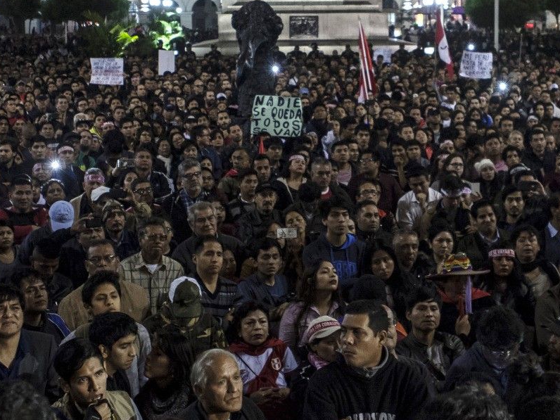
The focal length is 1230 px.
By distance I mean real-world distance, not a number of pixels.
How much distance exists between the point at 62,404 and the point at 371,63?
1371cm

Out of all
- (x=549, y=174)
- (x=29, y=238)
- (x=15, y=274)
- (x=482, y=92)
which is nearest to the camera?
(x=15, y=274)

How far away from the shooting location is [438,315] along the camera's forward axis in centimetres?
608

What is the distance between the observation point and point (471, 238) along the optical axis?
8329 millimetres

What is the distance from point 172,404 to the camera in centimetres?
529

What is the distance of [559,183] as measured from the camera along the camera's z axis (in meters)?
11.1

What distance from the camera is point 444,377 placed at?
18.9ft

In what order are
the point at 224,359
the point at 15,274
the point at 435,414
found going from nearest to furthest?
1. the point at 435,414
2. the point at 224,359
3. the point at 15,274

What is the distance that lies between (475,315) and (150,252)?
201 cm

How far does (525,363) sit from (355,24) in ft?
96.7

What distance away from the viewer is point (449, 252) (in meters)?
7.87

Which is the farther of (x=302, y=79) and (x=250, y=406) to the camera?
(x=302, y=79)

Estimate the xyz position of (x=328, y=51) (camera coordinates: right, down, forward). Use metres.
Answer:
(1.30, -4.25, 32.70)

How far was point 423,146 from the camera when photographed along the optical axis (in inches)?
515

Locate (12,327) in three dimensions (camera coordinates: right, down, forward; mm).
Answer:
(-1220, 534, 5783)

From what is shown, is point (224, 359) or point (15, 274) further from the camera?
point (15, 274)

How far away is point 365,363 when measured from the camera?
4692 millimetres

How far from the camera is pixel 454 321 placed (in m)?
6.88

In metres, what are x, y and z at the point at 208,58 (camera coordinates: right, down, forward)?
(-1.60, -3.42, 27.72)

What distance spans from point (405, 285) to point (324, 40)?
88.4 feet

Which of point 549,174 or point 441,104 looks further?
point 441,104

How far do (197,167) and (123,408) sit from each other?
5147 millimetres

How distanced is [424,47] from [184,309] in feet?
99.5
